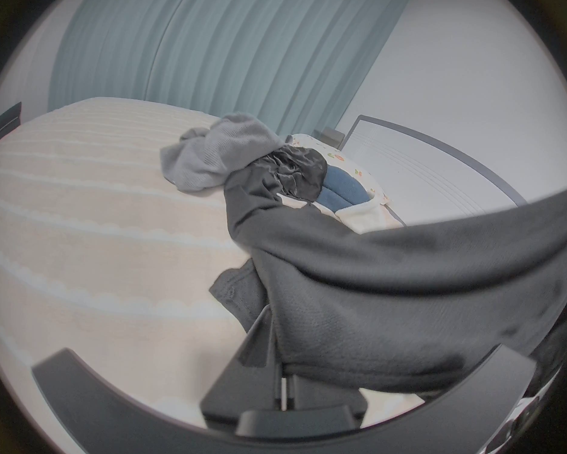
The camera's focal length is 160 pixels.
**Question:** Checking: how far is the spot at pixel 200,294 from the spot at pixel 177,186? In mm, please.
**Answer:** 160 mm

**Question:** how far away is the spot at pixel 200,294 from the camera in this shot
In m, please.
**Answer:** 0.121 m

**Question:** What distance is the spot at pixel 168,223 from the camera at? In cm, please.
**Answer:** 15.4 cm

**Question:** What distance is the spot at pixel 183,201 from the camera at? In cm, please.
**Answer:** 18.9 cm

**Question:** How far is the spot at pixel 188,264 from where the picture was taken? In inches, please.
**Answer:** 5.3 in

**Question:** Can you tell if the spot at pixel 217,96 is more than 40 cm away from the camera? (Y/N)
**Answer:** Y

